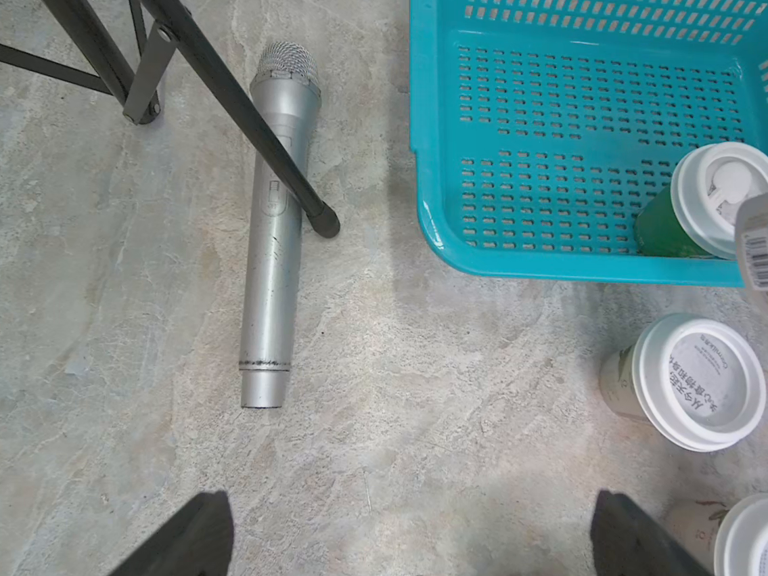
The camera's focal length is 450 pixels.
Operator: If the lone yogurt cup were pushed straight away from the microphone, which way would it move from the camera's view, right or left?
[A] left
[B] right
Robot: [B] right
Operator: If something struck the lone yogurt cup on its right as seen in the photo, would the lone yogurt cup move toward the middle or the edge of the frame?
[A] the middle
[B] the edge
Robot: [A] the middle
Operator: If the gripper ignored the item closer to the image's top edge, which of the microphone or the lone yogurt cup would it pick?
[A] the lone yogurt cup
[B] the microphone
Robot: [A] the lone yogurt cup
Operator: When packing items in order from the camera's right side to its left side, would the gripper be packed after the microphone?
[A] yes
[B] no
Robot: [B] no
